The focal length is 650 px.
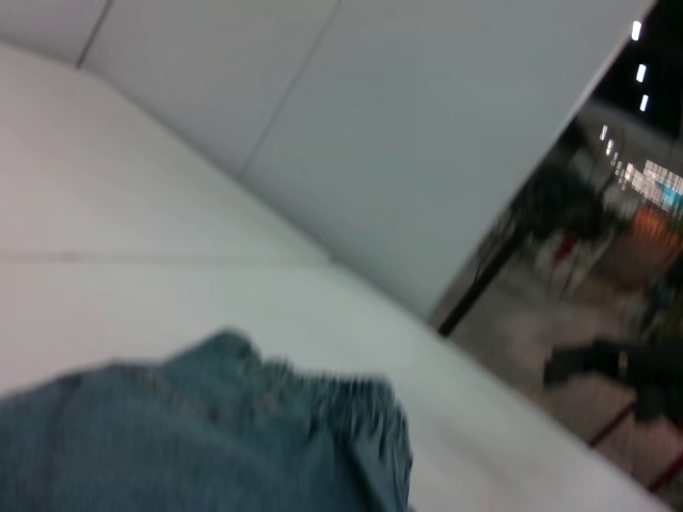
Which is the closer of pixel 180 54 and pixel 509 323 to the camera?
pixel 180 54

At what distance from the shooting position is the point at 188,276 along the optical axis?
1.943 ft

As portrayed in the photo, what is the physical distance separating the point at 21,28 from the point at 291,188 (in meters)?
0.503

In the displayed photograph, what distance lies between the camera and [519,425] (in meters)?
0.698

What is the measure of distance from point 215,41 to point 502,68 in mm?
472

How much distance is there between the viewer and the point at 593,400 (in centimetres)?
330.9

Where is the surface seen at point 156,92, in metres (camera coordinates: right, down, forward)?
(-0.305, -0.287, 1.124)

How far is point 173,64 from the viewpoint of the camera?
110.8 centimetres

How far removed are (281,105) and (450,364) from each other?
501 mm

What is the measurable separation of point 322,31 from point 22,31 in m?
0.484

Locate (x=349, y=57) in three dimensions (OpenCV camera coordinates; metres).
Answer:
(0.023, -0.302, 0.976)

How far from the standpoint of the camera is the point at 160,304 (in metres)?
0.516

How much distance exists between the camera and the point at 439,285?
0.925 metres

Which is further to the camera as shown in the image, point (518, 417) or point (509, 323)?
point (509, 323)

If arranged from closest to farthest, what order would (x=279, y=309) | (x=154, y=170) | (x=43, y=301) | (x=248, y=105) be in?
(x=43, y=301) < (x=279, y=309) < (x=154, y=170) < (x=248, y=105)

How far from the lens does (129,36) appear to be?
1.140 m

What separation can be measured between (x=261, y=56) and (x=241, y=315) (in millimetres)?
595

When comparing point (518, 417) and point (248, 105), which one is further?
point (248, 105)

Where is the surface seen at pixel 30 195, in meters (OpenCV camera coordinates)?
(-0.264, -0.055, 0.570)

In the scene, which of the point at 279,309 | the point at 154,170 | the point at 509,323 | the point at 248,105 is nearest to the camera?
the point at 279,309

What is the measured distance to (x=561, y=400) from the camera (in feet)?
9.956

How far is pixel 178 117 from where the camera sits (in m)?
1.107

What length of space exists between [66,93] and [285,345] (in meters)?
0.591
